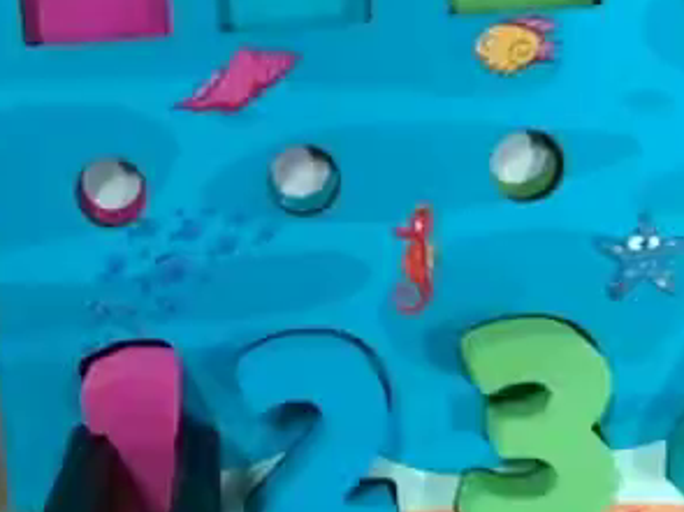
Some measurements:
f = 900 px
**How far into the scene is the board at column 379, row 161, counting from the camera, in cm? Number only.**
16.5

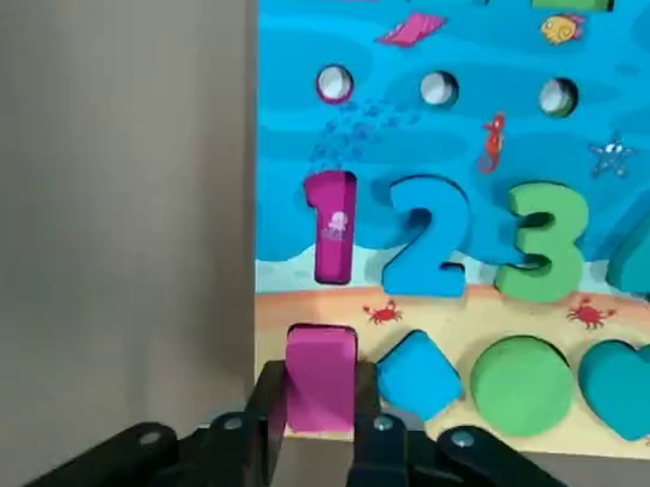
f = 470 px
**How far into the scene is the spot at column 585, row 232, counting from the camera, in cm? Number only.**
15.9

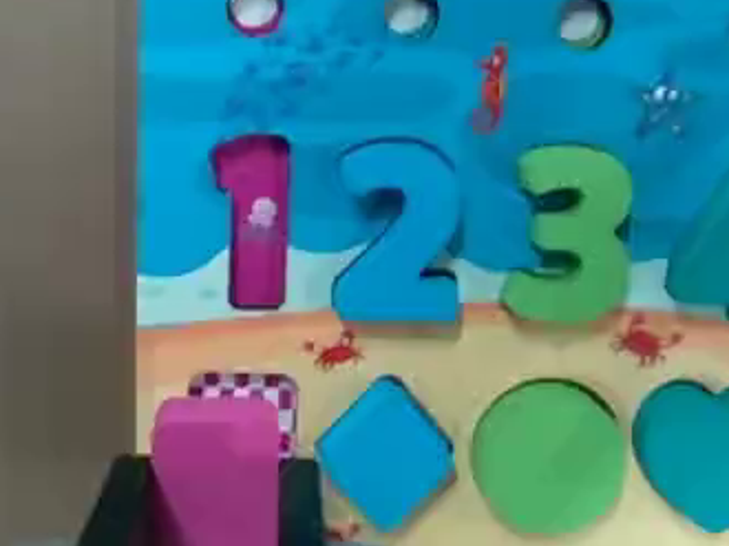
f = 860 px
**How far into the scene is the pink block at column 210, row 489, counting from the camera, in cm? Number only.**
15.0

